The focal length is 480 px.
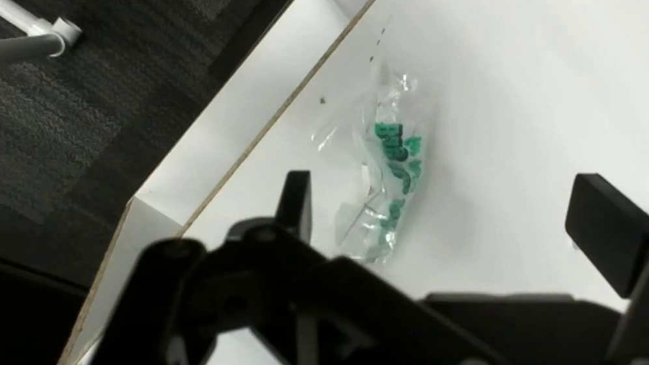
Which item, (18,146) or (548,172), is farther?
(18,146)

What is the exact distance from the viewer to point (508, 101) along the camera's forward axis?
0.232 meters

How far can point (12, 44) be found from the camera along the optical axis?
0.644 metres

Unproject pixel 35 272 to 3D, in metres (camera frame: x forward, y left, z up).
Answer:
(0.958, 0.554, -0.172)

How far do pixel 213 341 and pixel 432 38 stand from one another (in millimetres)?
161

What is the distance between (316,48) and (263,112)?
0.087 m

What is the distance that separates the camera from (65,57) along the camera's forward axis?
0.877m

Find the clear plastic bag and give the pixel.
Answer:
[396,166]

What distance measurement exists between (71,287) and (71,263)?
0.047 m

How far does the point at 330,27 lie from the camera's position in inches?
19.49

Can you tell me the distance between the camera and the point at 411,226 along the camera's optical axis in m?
0.235

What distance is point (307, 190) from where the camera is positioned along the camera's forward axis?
0.472 feet

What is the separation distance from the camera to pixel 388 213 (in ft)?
0.753

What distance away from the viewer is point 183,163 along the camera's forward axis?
1.630ft

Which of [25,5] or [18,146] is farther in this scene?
[18,146]

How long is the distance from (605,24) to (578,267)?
0.443 ft

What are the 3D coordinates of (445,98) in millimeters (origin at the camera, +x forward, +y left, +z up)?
(222, -57, 40)

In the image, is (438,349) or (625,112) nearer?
(438,349)
